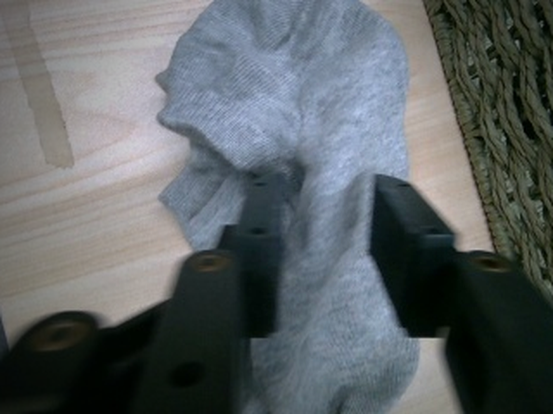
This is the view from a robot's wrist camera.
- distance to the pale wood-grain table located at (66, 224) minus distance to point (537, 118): 30 mm
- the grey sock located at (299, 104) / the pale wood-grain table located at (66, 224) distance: 94 mm
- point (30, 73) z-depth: 142 mm
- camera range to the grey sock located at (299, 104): 133 mm
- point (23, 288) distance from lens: 138 mm
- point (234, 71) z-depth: 129 mm
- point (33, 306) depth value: 138 mm
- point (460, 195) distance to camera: 149 mm
